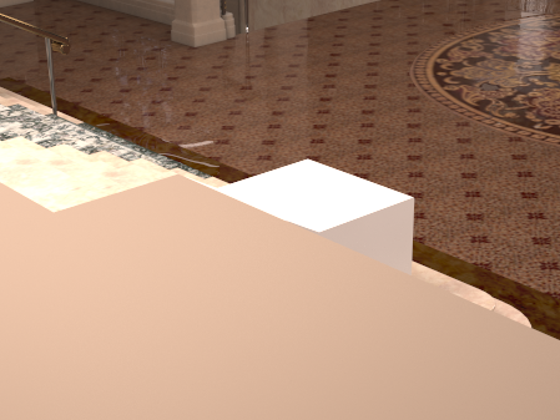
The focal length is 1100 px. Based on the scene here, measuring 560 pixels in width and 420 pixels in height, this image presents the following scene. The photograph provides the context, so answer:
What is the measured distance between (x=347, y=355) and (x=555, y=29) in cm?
910

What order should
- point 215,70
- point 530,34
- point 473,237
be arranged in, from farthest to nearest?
point 530,34, point 215,70, point 473,237

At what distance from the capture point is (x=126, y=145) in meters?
8.74

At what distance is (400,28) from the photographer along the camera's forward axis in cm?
1264

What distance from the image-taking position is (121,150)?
25.4ft

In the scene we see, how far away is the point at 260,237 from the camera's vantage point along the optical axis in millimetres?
5025

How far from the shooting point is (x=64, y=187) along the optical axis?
5654 mm

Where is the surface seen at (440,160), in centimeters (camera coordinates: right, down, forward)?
(123, -38, 869)

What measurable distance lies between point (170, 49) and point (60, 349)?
8358 mm

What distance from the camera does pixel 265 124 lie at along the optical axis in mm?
9618

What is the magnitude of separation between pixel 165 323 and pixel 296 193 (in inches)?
71.3

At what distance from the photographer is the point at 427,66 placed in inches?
440

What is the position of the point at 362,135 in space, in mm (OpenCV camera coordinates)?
(671, -615, 9275)

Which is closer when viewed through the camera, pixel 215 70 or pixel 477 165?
pixel 477 165

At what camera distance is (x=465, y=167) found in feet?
28.0

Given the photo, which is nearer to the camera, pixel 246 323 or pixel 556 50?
pixel 246 323

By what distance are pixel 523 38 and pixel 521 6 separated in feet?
4.72

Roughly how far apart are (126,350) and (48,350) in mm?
302

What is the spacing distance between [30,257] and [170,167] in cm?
301

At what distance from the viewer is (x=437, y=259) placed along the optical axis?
7.03 meters

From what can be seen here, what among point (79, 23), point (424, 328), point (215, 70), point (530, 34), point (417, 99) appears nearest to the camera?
point (424, 328)

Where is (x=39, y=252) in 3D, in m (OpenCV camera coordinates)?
(-1.09, 0.19, 4.91)

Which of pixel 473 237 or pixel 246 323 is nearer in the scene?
pixel 246 323
